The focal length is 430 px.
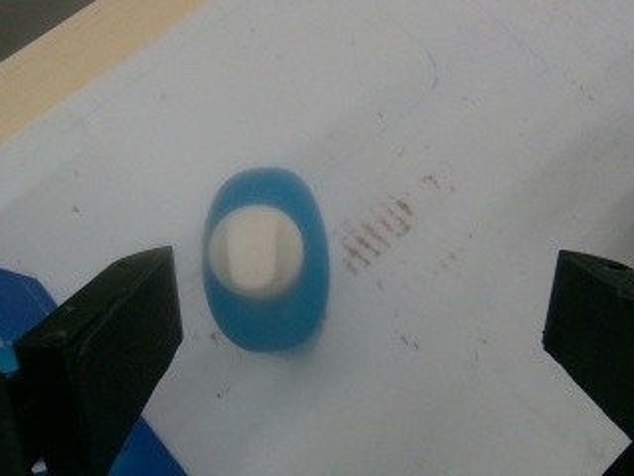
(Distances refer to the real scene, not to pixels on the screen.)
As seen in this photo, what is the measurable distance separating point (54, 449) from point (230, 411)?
0.884 ft

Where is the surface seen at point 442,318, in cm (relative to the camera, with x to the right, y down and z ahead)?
(9.7, 6.2, 33.1)

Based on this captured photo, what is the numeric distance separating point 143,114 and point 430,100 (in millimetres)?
248

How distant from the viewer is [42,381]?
61 mm

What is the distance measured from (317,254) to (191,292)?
0.194 meters

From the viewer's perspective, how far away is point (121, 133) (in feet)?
1.194

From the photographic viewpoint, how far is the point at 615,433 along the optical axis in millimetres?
313

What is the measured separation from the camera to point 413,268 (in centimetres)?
33.9

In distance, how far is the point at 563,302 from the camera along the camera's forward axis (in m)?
0.090

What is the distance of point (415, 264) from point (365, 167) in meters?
0.090

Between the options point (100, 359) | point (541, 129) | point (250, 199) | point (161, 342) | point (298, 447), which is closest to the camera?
point (100, 359)

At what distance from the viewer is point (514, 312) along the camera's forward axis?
13.08 inches

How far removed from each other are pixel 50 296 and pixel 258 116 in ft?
0.718

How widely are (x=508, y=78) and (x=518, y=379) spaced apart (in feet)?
0.836

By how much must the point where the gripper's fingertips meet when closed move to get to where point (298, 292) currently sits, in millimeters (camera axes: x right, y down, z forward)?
(-17, 13, 46)

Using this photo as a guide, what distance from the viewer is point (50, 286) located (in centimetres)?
33.5

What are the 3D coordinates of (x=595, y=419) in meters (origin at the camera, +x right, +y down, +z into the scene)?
(0.206, 0.134, 0.315)

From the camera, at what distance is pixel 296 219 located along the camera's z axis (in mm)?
158

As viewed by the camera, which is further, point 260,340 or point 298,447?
point 298,447

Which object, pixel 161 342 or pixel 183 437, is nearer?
pixel 161 342

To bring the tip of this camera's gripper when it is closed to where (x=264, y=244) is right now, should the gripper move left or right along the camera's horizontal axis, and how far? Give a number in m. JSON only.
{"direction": "left", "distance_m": 0.027}

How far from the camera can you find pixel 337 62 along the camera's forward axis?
0.381m

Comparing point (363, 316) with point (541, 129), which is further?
point (541, 129)

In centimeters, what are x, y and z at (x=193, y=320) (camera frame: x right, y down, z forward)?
(-9.5, 6.3, 32.9)

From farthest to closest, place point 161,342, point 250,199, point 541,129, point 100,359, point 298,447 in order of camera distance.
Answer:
point 541,129 → point 298,447 → point 250,199 → point 161,342 → point 100,359

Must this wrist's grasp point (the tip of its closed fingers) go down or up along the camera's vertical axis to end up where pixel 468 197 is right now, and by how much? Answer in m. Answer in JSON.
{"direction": "up", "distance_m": 0.041}

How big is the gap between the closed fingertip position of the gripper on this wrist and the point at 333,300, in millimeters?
223
